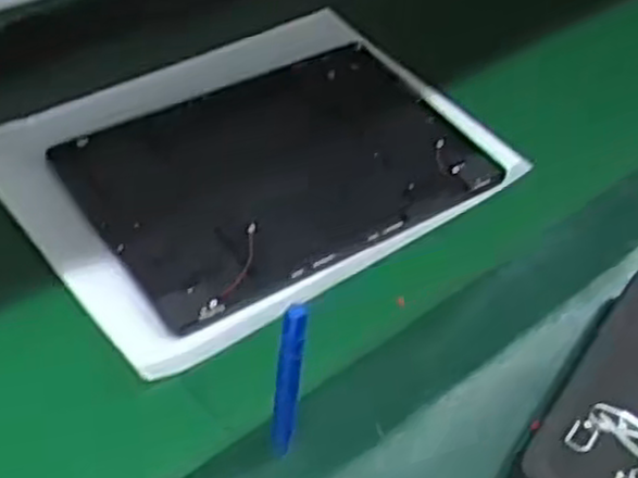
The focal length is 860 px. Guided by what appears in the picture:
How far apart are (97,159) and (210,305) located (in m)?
0.12

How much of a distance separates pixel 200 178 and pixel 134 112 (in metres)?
0.07

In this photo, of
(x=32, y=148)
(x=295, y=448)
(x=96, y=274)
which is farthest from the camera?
(x=32, y=148)

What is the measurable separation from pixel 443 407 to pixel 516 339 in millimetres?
59

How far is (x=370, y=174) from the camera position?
20.53 inches

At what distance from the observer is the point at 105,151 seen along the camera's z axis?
50.3 cm

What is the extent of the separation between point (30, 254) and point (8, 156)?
0.07m

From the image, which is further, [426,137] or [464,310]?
[426,137]

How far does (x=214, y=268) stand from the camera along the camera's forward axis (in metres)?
0.46

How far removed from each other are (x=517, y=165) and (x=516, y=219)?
4.0 cm

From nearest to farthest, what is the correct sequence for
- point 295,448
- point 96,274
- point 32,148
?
point 295,448 < point 96,274 < point 32,148

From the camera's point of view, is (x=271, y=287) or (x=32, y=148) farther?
(x=32, y=148)

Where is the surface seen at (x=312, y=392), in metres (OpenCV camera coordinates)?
(-0.003, 0.072, 0.405)

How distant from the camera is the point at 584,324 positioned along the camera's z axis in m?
0.45

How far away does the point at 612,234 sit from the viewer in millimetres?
493

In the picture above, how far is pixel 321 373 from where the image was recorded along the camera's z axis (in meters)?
0.41

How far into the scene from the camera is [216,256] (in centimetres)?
46.3

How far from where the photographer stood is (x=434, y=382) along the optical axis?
41.9cm

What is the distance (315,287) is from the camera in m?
0.45

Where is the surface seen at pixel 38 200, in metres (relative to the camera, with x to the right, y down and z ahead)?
(-0.156, -0.022, 0.477)

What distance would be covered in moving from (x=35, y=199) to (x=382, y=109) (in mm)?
225

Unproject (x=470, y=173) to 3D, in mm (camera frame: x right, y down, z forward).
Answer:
(92, -40, 526)

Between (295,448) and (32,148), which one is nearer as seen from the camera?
(295,448)
